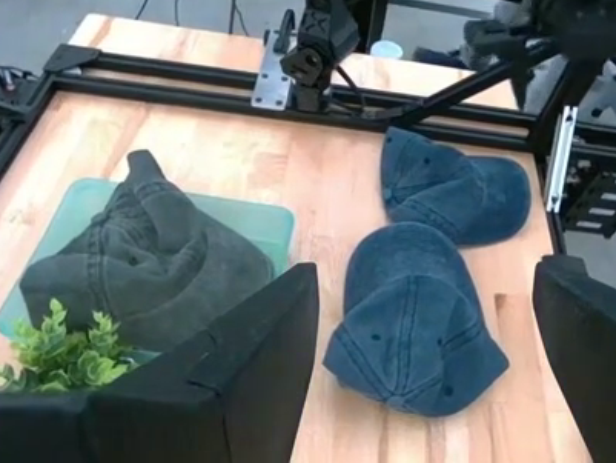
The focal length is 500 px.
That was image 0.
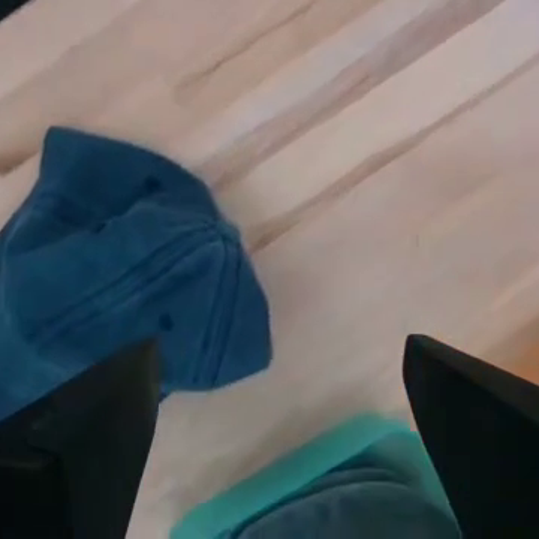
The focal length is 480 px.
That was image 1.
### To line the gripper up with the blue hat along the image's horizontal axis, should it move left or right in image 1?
left

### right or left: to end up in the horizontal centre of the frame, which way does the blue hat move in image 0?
left

